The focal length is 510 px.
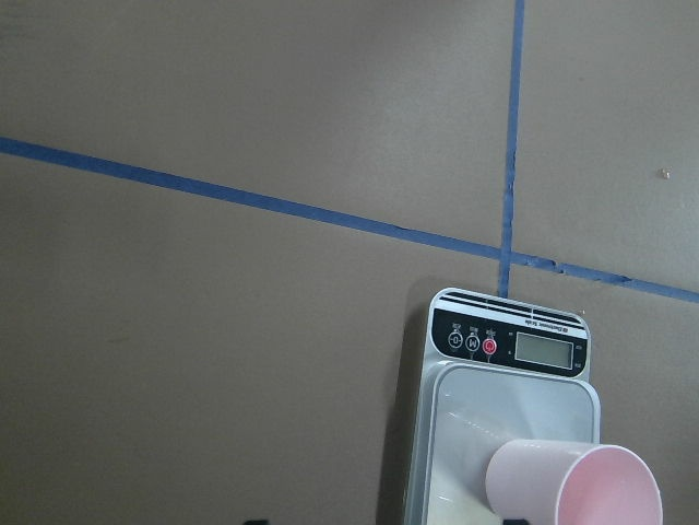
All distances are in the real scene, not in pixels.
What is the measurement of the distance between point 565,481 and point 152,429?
0.803ft

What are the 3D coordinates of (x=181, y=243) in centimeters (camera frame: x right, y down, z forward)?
(-11.2, -1.5, 33.9)

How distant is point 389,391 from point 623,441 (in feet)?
0.736

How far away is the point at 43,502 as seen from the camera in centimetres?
29.3

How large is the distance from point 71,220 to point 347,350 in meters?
0.201

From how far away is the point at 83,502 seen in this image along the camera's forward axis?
30.0 centimetres

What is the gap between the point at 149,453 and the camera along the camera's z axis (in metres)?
0.315

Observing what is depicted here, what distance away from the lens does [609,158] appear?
1.569ft

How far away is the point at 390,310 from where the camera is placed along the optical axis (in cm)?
38.2

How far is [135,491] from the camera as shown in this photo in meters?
0.309

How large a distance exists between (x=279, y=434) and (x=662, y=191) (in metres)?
0.427

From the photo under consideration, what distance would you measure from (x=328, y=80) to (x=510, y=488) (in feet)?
1.031

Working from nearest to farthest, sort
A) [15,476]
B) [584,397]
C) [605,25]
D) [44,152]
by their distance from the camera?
1. [15,476]
2. [44,152]
3. [584,397]
4. [605,25]

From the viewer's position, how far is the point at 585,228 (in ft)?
1.498

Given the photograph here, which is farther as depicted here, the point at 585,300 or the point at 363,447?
the point at 585,300

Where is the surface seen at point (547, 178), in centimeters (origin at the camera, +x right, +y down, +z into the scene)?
(17.5, -7.7, 45.0)

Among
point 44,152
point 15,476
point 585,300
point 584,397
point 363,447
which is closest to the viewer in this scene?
point 15,476

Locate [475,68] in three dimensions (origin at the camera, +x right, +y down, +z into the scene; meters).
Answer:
(0.109, -0.171, 0.441)

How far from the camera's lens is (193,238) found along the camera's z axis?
34.2 cm

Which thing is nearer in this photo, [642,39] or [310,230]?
[310,230]

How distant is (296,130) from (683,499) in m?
0.464

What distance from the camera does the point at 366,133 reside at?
396 mm

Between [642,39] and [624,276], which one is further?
[642,39]
